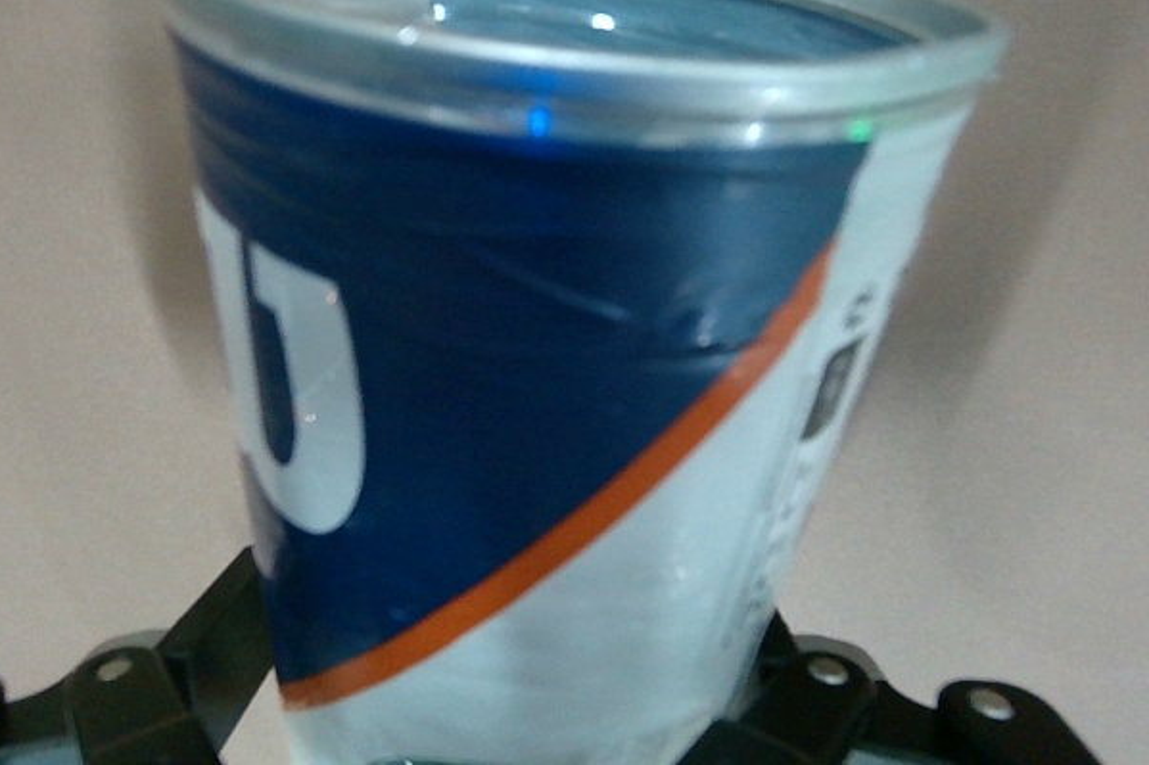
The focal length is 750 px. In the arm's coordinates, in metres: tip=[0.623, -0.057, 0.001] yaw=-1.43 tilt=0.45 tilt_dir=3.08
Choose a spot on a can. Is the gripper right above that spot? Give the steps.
Can: pixel (555, 420)
Going straight down, the gripper lands at: (500, 561)
Gap right in the picture ≈ 0.016 m
Gap up in the picture ≈ 0.070 m
Picture right, in the arm's axes = (cos(yaw), sin(yaw)) = (cos(-1.43), sin(-1.43)) = (0.140, -0.990)
Picture up, in the arm's axes = (-sin(yaw), cos(yaw)) = (0.990, 0.140)
Move = gap right · picture right + gap up · picture up = 0.016 · (0.140, -0.990) + 0.070 · (0.990, 0.140) = (0.072, -0.006) m
Target = tip + move = (0.623, -0.057) + (0.072, -0.006) = (0.695, -0.063) m
Length of the move = √(0.072² + (-0.006)²) = 0.072 m
Lined up (within 0.02 m)? 0.072 ≥ 0.02, so no
